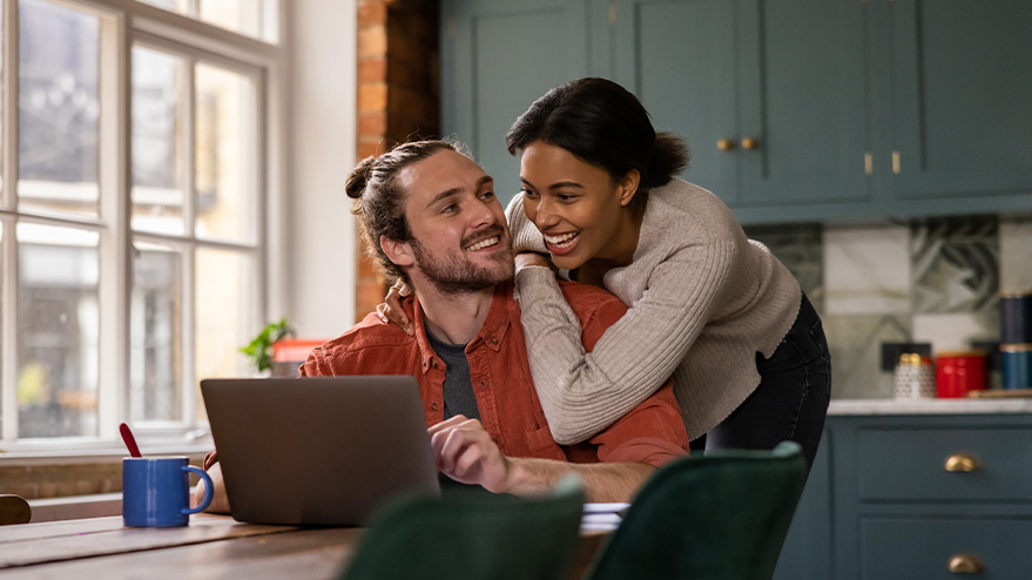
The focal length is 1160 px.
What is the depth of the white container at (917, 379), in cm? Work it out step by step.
Endpoints: (914, 353), (914, 400)
Real size ≈ 15.2 cm
Size in the image = 400 − 353 = 47 px
Depth = focal length × real size ÷ size in the image = 1160 × 15.2 ÷ 47 = 375.1 cm
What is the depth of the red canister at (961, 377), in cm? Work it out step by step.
Endpoints: (935, 374), (988, 374)
Real size ≈ 17.0 cm
Size in the image = 988 − 935 = 53 px
Depth = focal length × real size ÷ size in the image = 1160 × 17.0 ÷ 53 = 372.1 cm
